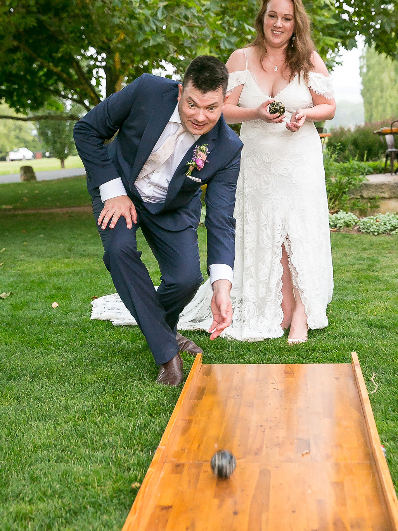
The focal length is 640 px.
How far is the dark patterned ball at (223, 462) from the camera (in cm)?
246.1
